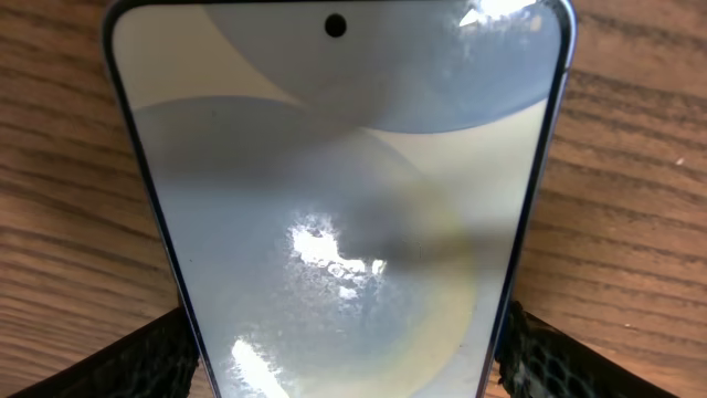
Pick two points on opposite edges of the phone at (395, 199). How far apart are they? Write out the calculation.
Actual span ≈ 7.2 cm
Endpoints: (150, 199), (533, 199)
Span in pixels = 533 − 150 = 383 px
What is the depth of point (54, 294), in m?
0.091
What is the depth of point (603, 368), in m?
0.063
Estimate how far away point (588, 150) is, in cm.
7.5
